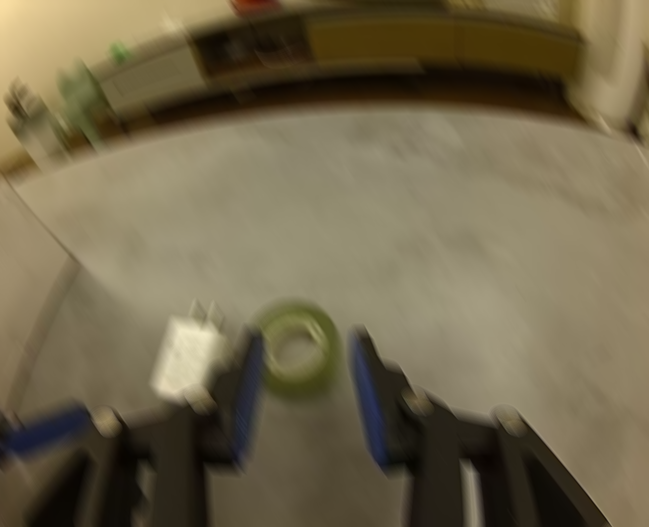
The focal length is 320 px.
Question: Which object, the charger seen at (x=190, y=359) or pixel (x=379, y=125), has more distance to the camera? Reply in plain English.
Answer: Pixel (x=379, y=125) is further.

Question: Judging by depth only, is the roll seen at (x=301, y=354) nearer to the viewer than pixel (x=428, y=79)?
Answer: yes

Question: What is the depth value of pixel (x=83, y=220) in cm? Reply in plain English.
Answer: Looks like 27.5 cm.

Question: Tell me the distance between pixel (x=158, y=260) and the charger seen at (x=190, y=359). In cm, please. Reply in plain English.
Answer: roughly 10.7 cm

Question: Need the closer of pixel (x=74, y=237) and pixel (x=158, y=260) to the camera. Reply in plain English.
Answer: Pixel (x=158, y=260), I think.

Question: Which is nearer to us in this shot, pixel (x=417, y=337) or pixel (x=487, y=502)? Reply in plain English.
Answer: That would be pixel (x=487, y=502).

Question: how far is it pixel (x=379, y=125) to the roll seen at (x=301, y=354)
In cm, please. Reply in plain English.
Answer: About 22.3 cm apart.

